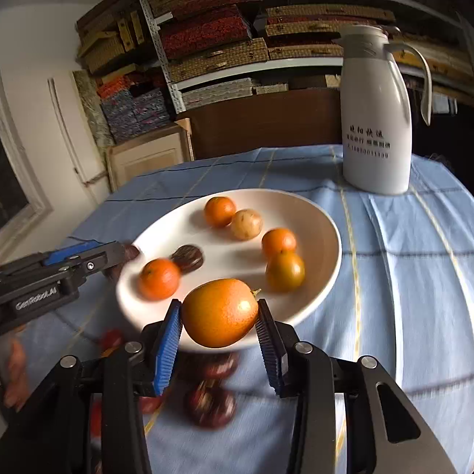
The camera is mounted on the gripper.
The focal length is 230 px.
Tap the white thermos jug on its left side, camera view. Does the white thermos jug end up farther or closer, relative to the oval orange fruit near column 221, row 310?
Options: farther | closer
farther
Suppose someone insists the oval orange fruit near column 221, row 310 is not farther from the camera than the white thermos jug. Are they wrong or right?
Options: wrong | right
right
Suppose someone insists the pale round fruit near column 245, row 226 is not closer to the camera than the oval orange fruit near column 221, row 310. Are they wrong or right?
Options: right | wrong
right
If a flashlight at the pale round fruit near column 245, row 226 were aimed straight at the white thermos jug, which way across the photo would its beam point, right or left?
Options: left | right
right
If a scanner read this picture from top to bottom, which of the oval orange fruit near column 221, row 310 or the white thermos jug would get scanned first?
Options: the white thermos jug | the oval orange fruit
the white thermos jug
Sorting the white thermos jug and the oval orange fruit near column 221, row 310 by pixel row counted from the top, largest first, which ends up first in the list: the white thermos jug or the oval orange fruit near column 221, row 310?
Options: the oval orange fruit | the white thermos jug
the oval orange fruit
